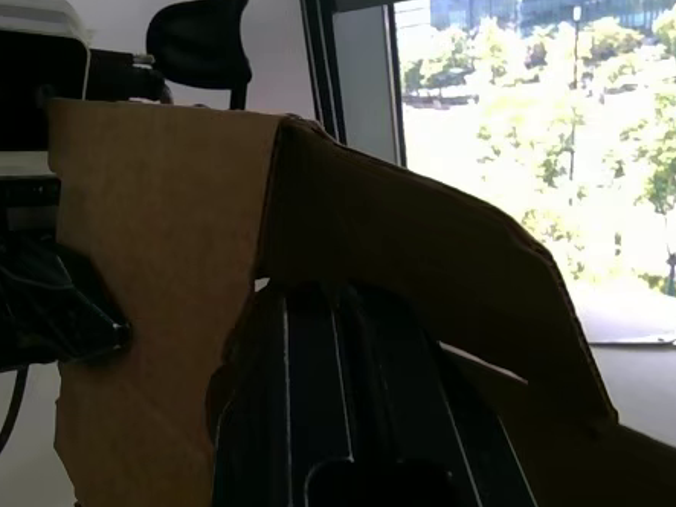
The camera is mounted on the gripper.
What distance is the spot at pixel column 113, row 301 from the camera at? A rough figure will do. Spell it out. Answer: Six inches.
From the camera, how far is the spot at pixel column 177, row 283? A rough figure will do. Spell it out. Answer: Four inches.
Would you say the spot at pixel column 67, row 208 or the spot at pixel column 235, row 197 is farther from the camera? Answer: The spot at pixel column 67, row 208.
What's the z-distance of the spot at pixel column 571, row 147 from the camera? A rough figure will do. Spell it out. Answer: Forty-seven inches.
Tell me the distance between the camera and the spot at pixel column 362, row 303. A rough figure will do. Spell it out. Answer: Three inches.
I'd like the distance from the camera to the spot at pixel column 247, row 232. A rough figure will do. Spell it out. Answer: Four inches.
